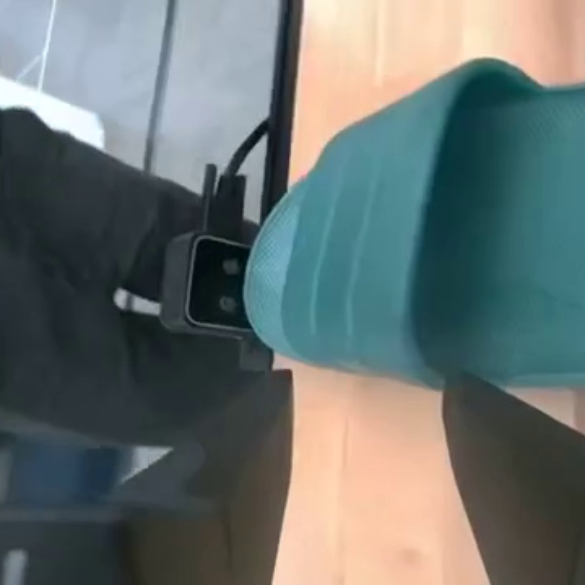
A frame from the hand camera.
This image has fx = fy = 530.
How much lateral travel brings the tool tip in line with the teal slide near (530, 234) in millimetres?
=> Right: 53 mm
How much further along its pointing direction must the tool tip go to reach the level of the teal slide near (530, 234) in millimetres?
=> 65 mm
